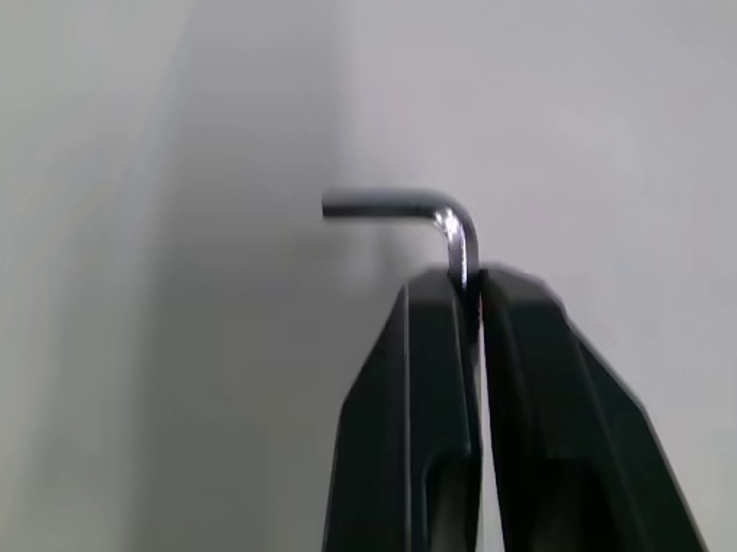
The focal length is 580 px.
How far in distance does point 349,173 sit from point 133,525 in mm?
92

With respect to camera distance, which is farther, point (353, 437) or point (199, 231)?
point (199, 231)

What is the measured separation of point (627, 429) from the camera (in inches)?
2.48

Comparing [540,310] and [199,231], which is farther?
[199,231]

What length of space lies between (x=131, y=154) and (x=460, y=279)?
102 millimetres

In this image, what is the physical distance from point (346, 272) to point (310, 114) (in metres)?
0.049

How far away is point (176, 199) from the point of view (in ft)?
0.475

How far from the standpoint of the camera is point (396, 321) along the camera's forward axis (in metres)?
0.077

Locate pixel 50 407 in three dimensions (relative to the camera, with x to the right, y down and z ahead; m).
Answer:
(-0.069, 0.029, 0.126)

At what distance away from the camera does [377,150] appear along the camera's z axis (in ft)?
0.491

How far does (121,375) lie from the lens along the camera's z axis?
0.419 feet

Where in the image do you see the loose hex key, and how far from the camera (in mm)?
[422,215], 108 mm

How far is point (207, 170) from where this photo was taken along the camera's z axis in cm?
14.8

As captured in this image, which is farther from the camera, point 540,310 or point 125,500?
point 125,500

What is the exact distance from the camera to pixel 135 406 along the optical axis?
125 mm

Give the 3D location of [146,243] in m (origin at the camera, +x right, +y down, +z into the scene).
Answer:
(-0.054, -0.008, 0.141)

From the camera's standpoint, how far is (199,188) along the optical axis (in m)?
0.146
